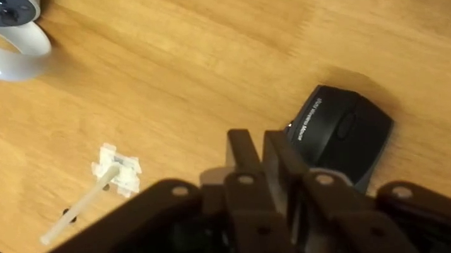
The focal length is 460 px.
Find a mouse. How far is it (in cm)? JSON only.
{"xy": [340, 128], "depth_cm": 30.7}
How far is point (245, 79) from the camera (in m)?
0.343
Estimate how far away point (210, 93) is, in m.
0.358
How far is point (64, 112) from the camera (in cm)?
41.9
